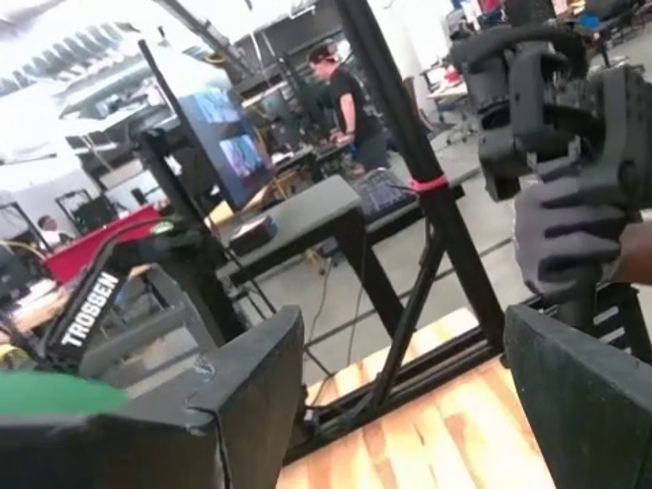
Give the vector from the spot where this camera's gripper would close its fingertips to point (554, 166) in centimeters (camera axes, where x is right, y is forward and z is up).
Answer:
(12.6, 16.3, 7.1)

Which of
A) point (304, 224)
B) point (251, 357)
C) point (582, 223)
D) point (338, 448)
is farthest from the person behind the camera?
point (304, 224)

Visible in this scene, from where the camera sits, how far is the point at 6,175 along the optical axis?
489.9 cm

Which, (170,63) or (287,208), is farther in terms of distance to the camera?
(287,208)

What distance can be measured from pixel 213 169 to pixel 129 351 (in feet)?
5.630

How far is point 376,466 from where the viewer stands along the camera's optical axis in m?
0.619

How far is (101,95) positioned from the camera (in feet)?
16.784

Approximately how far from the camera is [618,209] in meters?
0.257

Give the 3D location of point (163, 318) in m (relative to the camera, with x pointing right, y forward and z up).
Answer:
(-0.831, 2.374, -0.384)

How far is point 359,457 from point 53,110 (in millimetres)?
5474

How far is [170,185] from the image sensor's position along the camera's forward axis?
1.188 metres

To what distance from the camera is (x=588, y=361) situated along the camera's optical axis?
70 millimetres

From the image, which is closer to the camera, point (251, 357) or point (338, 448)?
point (251, 357)

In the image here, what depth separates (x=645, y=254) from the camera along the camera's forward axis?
0.324m

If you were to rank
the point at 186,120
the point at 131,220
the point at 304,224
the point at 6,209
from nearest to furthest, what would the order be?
the point at 186,120 < the point at 304,224 < the point at 131,220 < the point at 6,209

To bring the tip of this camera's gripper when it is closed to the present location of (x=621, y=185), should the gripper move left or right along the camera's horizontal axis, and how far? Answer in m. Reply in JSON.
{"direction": "right", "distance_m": 0.154}

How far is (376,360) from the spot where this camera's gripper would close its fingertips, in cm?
76.9

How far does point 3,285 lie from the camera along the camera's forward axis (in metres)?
3.991

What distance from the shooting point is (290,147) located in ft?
12.969

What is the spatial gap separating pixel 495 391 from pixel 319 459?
29.3 centimetres

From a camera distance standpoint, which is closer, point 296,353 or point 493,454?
point 296,353

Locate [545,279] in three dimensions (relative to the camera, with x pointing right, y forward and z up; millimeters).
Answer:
(153, 292, -24)

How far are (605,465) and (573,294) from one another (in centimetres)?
25.2

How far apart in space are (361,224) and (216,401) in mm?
1147

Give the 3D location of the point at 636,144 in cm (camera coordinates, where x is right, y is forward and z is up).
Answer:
(18.6, 24.5, 6.0)

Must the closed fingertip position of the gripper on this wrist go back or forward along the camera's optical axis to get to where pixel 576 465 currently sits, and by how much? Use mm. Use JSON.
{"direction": "back", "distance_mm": 35}

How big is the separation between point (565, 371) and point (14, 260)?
192.06 inches
